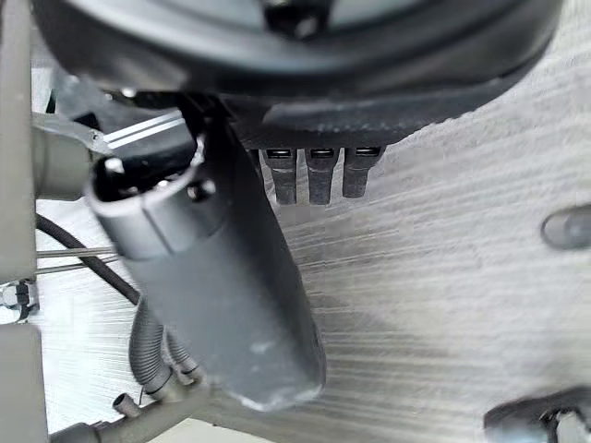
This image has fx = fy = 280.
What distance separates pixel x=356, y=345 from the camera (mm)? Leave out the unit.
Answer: 653
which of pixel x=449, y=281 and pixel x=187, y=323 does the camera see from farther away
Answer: pixel x=449, y=281
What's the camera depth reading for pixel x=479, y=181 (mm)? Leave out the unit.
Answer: 527
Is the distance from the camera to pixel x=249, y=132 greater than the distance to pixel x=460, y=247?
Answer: nope
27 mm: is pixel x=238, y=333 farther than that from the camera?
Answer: yep
